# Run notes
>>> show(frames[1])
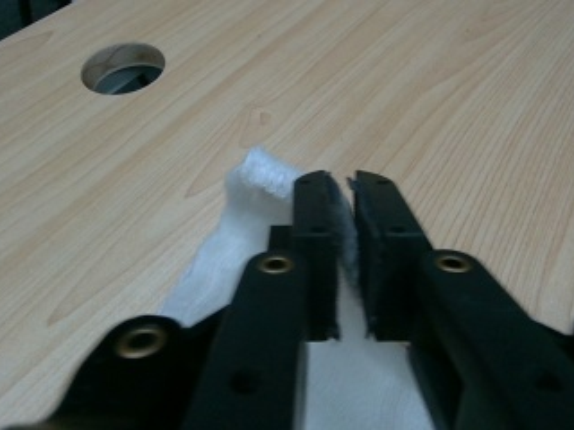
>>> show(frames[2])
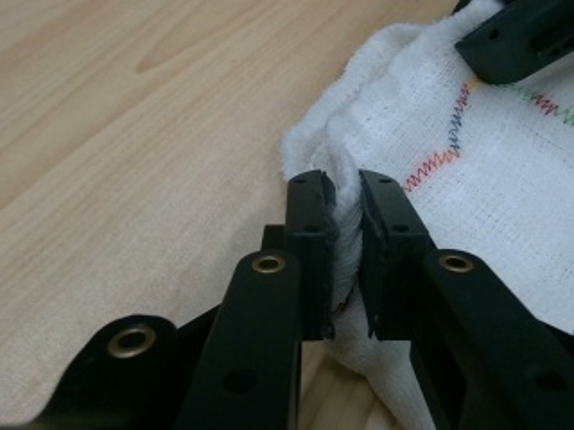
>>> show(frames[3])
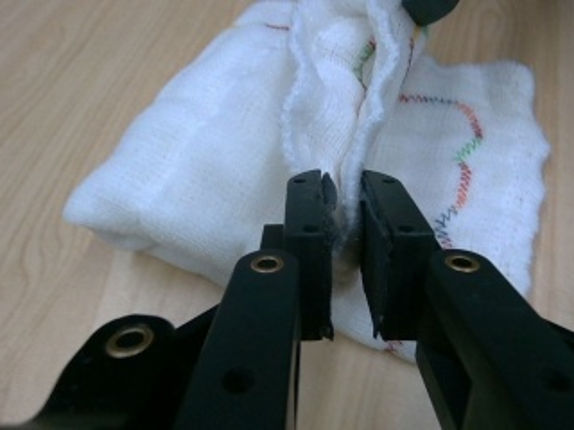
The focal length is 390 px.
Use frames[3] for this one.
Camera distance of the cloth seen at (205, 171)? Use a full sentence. The cloth seen at (205, 171) is at a depth of 11 cm.
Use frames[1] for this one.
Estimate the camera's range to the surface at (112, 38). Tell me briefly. The scene depth at the surface at (112, 38) is 26 cm.
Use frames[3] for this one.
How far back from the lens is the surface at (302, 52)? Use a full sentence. The range from the camera to the surface at (302, 52) is 11 cm.
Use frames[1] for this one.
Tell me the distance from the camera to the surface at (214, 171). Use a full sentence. Relative to the camera, the surface at (214, 171) sits at a depth of 20 cm.
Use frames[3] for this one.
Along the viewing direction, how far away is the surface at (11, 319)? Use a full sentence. The camera sees the surface at (11, 319) at a depth of 15 cm.
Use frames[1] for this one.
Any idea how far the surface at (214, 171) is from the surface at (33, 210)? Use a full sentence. Measured in 3D, the distance from the surface at (214, 171) to the surface at (33, 210) is 8 cm.
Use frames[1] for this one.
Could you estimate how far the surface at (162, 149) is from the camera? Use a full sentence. The z-distance from the camera to the surface at (162, 149) is 21 cm.
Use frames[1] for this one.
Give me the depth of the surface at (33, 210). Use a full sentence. The photo places the surface at (33, 210) at a depth of 19 cm.
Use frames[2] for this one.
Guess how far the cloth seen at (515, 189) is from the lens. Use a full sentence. The cloth seen at (515, 189) has a depth from the camera of 10 cm.
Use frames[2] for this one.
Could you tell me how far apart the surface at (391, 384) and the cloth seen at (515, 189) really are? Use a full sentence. As the crow flies, the surface at (391, 384) to the cloth seen at (515, 189) is 6 cm.
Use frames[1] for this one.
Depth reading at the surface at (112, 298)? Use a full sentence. By my estimate, the surface at (112, 298) is 16 cm from the camera.
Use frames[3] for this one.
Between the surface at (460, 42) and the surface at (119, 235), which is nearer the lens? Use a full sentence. Out of the surface at (119, 235) and the surface at (460, 42), closest to the camera is the surface at (119, 235).
